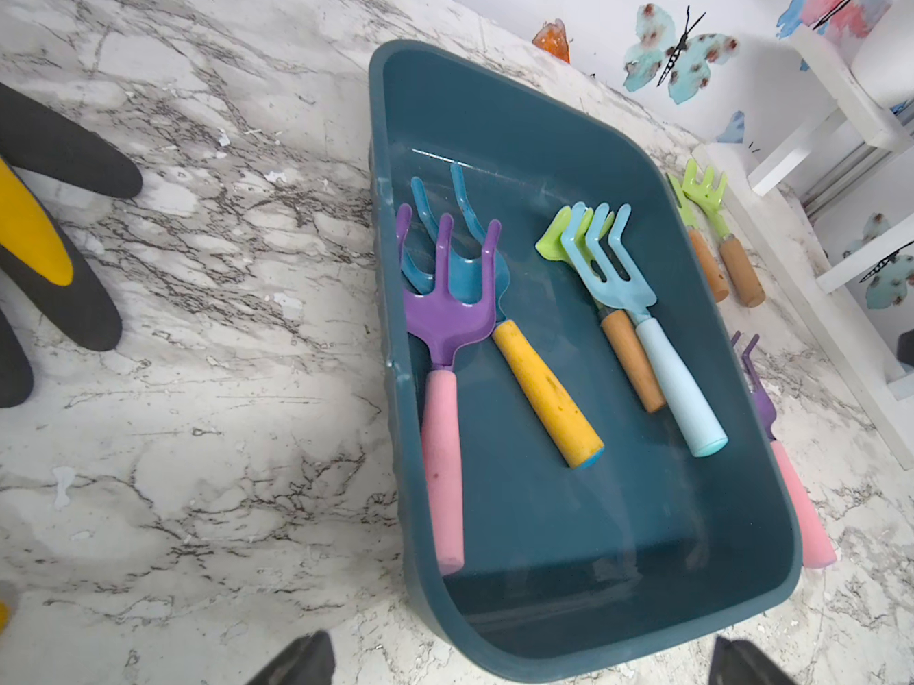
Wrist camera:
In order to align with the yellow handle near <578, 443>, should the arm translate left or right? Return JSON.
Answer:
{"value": "right"}
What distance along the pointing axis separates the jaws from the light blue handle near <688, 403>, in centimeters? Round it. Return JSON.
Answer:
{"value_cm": 23}
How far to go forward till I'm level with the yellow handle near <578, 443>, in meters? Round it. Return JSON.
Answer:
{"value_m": 0.18}
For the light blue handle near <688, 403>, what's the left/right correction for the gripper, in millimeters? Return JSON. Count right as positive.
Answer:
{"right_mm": 120}
